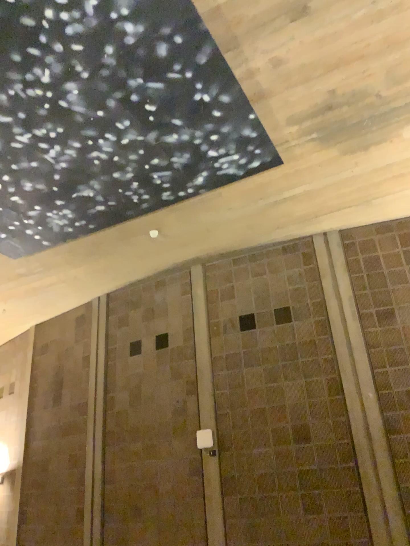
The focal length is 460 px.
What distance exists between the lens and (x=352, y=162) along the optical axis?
16.2 feet

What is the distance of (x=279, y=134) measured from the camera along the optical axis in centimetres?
449

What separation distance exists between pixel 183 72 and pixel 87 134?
3.65 feet

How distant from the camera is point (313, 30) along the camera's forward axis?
3469mm

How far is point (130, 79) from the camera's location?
3680 mm

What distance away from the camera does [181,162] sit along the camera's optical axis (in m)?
4.75

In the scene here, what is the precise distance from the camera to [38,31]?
10.7 ft

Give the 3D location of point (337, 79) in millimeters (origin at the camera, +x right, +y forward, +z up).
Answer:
(1138, 3902, 1610)

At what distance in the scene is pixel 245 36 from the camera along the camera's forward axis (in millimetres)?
3486

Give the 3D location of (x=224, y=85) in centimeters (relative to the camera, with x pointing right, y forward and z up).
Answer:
(17, 383, 153)

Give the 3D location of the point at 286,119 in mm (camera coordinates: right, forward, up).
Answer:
(772, 4297, 1392)

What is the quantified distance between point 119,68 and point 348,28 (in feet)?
5.84

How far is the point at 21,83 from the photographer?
3.65 m

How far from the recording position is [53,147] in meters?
4.32
